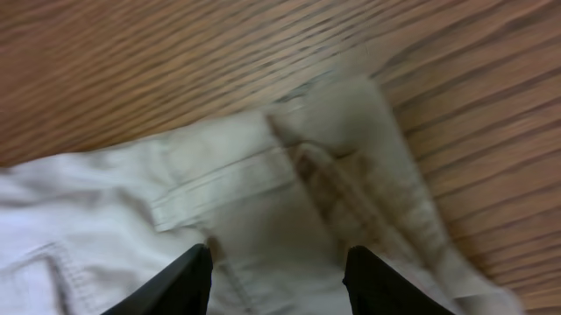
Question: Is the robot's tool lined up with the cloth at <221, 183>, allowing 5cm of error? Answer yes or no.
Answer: Yes

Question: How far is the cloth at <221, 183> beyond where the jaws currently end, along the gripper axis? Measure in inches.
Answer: 1.8in more.

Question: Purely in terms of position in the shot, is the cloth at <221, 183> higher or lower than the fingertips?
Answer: The cloth at <221, 183> is higher in the shot.

